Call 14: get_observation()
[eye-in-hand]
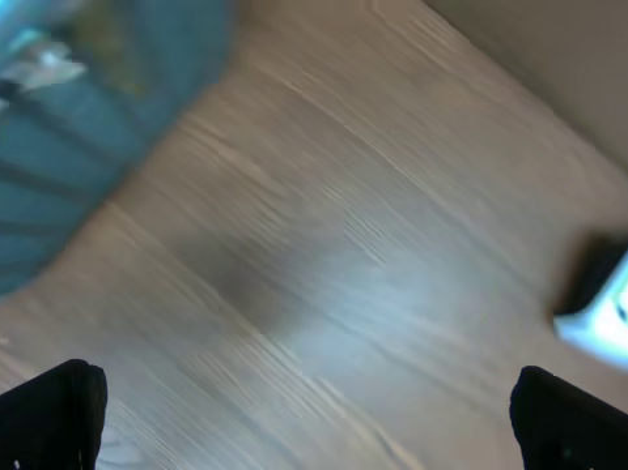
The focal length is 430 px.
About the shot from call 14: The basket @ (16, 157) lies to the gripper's left.
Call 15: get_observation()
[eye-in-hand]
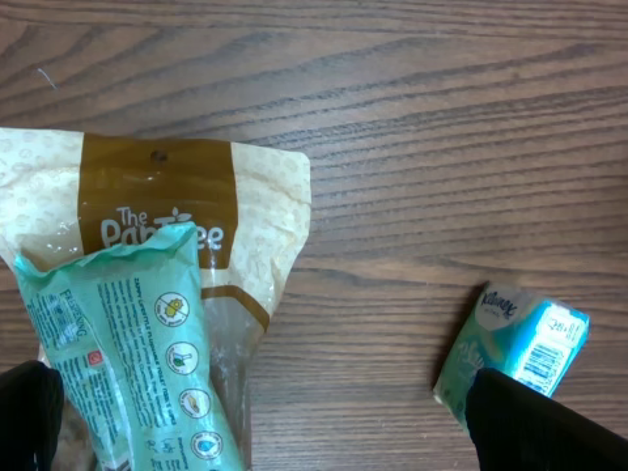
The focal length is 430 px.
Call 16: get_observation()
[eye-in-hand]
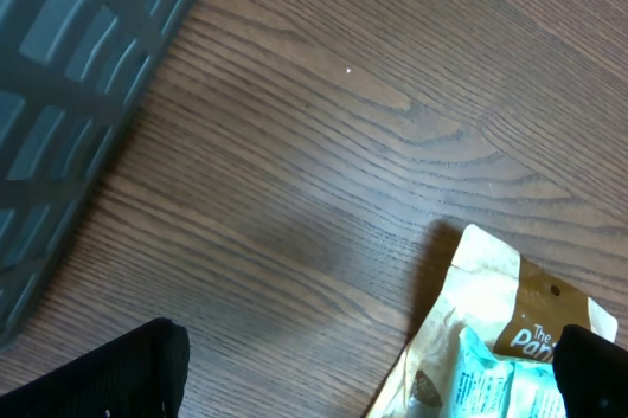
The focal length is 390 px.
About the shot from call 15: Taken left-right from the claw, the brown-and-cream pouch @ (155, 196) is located 5 cm left.
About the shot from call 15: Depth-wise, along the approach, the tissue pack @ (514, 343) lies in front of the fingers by 8 cm.
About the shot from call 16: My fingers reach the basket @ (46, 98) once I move 10 cm left, 5 cm up and 5 cm forward.
